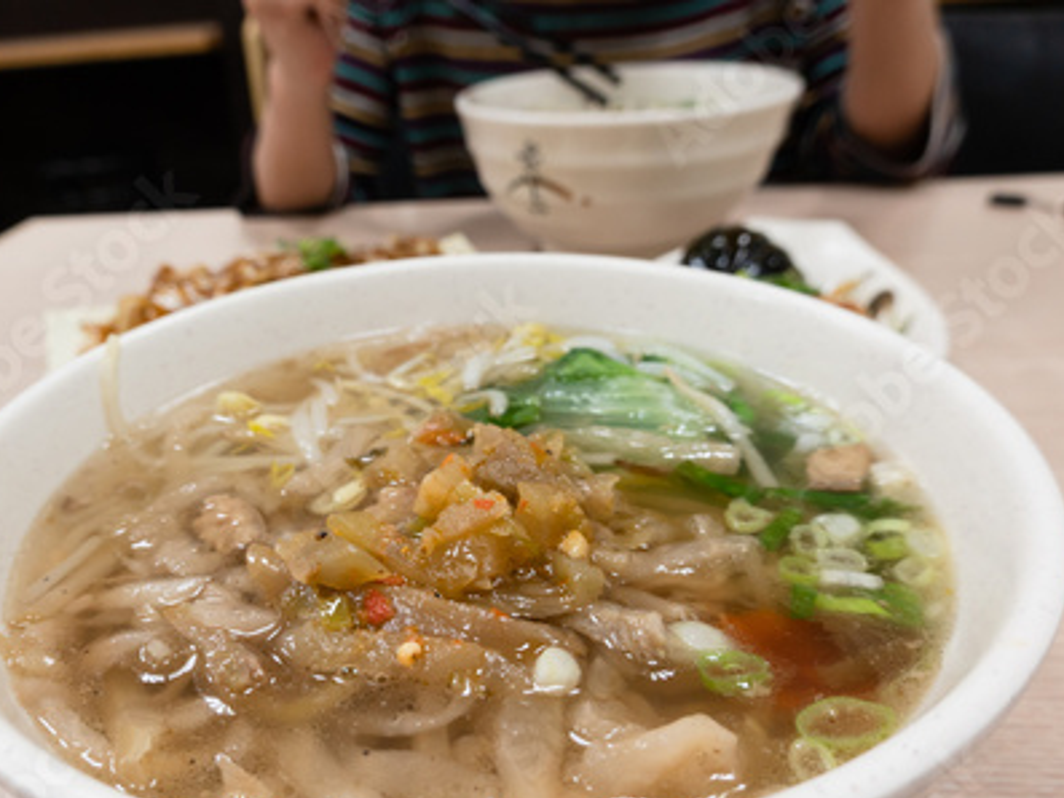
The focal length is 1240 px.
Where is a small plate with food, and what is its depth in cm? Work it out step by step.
Pixel: (821, 271)
Edge pixels: (703, 234), (944, 320)
Apparent size = sqrt((944 - 703)**2 + (320 - 234)**2) = 256 px
True size ~ 12.7 cm
Distance = focal length * true size / apparent size = 1240 * 12.7 / 256 = 61.5 cm
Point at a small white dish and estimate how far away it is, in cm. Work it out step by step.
Pixel: (853, 263)
Edge pixels: (746, 220), (950, 336)
Apparent size = sqrt((950 - 746)**2 + (336 - 220)**2) = 235 px
True size ~ 12.3 cm
Distance = focal length * true size / apparent size = 1240 * 12.3 / 235 = 64.9 cm
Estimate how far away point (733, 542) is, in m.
0.40
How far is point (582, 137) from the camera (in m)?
0.59
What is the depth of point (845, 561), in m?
0.39
